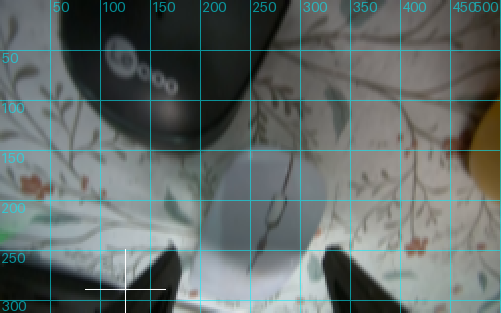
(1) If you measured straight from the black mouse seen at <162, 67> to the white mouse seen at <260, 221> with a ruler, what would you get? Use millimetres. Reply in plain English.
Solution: 66 mm or so.
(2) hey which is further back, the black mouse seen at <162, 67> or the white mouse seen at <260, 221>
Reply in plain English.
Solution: The white mouse lies farther out.
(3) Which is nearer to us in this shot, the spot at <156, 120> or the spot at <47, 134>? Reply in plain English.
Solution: The spot at <156, 120> is closer to the camera.
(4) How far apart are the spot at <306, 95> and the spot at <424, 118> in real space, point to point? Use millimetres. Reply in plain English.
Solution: It comes to 62 mm.
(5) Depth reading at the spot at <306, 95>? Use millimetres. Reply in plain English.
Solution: It's roughly 82 mm from the lens.
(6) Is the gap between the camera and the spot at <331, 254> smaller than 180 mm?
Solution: yes
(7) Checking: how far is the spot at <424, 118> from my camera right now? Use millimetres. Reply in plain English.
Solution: Close to 88 mm.
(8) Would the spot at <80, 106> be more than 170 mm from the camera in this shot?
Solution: no
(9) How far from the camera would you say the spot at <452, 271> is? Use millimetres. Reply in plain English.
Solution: Roughly 133 mm.
